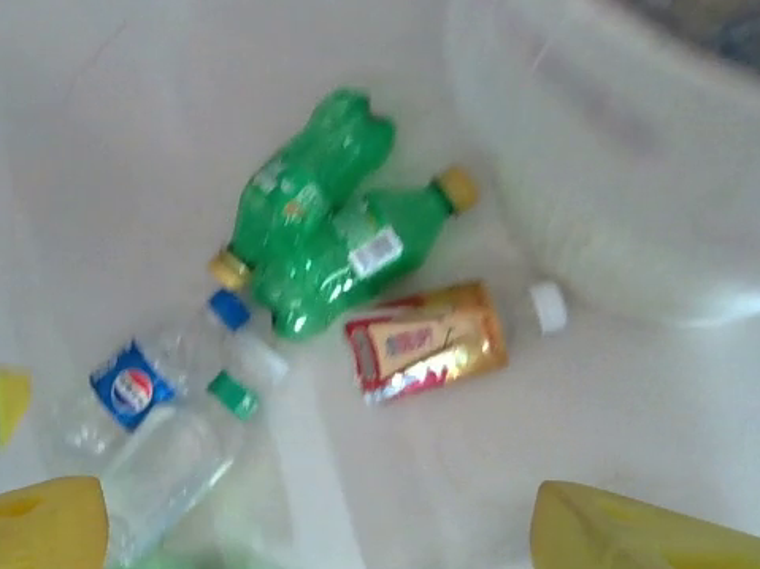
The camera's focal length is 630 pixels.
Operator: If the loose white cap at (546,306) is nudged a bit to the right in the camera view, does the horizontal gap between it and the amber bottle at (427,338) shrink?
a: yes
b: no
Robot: b
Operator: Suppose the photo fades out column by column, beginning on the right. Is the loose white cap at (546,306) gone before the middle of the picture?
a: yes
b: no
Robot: a
